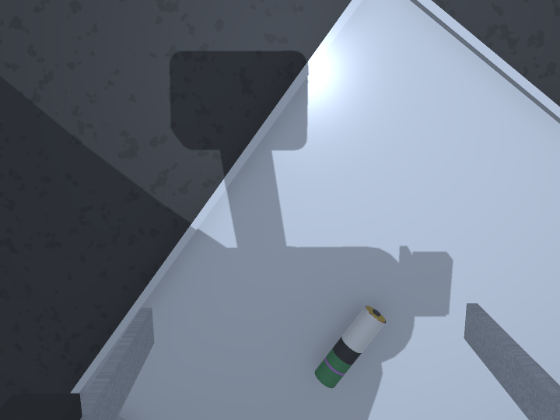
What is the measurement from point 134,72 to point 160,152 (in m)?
0.043

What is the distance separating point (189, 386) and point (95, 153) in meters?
0.147

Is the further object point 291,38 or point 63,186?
point 63,186

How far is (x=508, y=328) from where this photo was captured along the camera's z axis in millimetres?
285

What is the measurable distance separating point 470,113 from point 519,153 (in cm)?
3.5

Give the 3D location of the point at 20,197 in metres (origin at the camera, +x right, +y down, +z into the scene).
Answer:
(-0.142, -0.007, 0.272)

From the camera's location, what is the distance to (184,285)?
11.04 inches

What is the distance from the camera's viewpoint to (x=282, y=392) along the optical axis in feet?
0.975

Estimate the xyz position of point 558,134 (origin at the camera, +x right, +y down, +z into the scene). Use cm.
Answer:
(14.4, -3.9, 25.7)

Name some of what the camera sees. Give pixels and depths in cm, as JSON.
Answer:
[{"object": "tray", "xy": [356, 219], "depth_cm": 27.0}, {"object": "battery", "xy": [349, 347], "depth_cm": 27.4}]

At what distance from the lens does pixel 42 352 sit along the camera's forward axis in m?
0.296

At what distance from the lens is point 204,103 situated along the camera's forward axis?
0.846 feet

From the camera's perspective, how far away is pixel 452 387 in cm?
29.5

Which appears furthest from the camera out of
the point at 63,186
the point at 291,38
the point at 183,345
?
the point at 183,345

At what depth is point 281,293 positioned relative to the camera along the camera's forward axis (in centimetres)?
28.1

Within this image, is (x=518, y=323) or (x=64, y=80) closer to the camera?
(x=64, y=80)

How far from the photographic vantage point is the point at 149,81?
0.255m

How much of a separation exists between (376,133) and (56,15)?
172 millimetres
